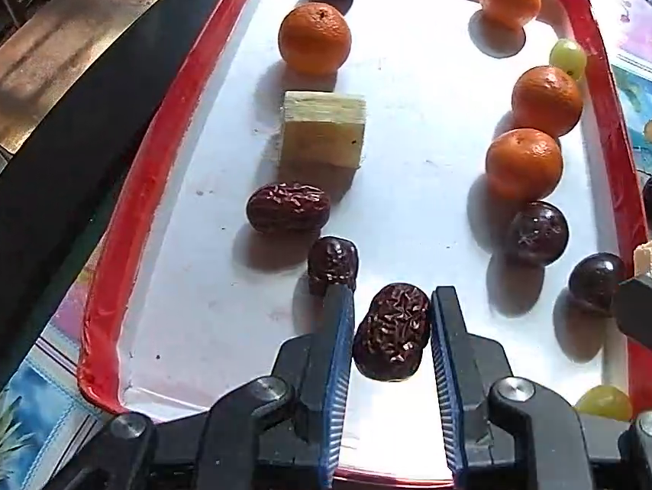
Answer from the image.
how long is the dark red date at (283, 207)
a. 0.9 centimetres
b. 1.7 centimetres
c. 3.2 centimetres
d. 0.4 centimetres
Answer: c
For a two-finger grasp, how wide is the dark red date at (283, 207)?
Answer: 1.9 centimetres
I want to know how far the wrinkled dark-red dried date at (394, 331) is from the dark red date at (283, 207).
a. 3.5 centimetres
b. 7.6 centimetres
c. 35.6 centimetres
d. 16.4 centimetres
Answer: b
